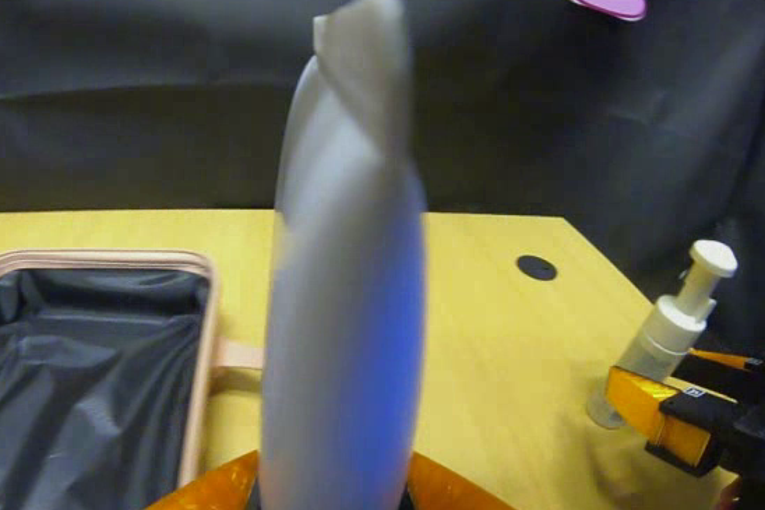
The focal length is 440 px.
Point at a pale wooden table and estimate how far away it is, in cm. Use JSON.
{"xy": [508, 370], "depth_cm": 34.8}
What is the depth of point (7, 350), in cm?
28.2
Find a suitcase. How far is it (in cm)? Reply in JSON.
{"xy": [6, 398], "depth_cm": 24.6}
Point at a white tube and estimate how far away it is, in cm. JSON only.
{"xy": [344, 343], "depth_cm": 7.4}
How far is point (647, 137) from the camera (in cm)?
54.0
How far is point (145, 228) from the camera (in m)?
0.493
